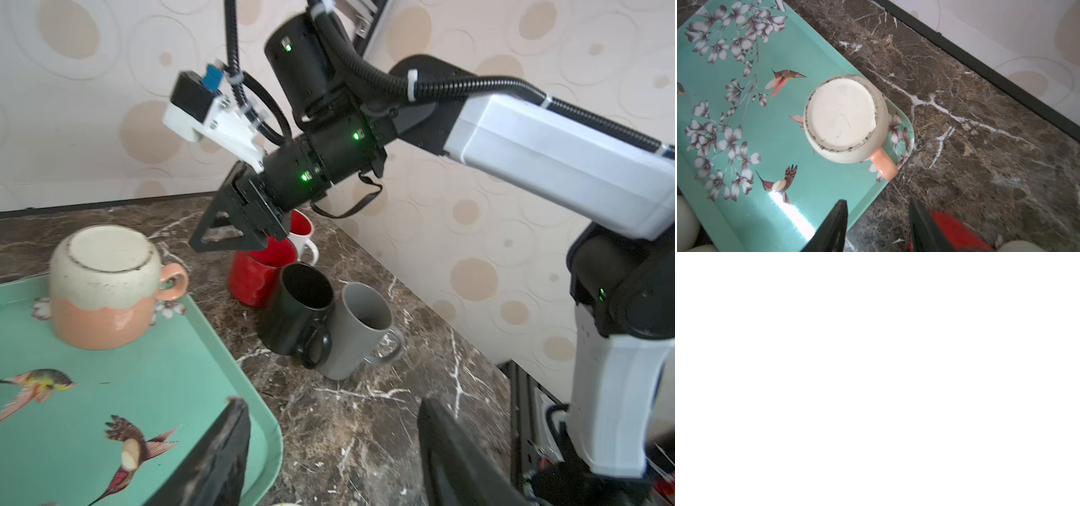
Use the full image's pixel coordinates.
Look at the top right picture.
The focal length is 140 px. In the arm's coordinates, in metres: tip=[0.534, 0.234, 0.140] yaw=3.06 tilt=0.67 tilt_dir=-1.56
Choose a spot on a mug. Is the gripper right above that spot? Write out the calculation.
Mug: at (844, 116)
Where the gripper would land: (882, 179)
Gap right in the picture ~ -0.031 m
Gap up in the picture ~ 0.064 m
Picture right, in the arm's axes = (cos(yaw), sin(yaw)) = (cos(3.06), sin(3.06)) = (-0.997, 0.082)
Picture up, in the arm's axes = (-sin(yaw), cos(yaw)) = (-0.082, -0.997)
Move = gap right * picture right + gap up * picture up = -0.031 * (-0.997, 0.082) + 0.064 * (-0.082, -0.997) = (0.026, -0.066) m
New position = tip + move = (0.534, 0.234) + (0.026, -0.066) = (0.560, 0.168) m
Distance to move = sqrt(0.026**2 + (-0.066)**2) = 0.071 m
Lined up (within 0.02 m)? 0.071 >= 0.02, so no
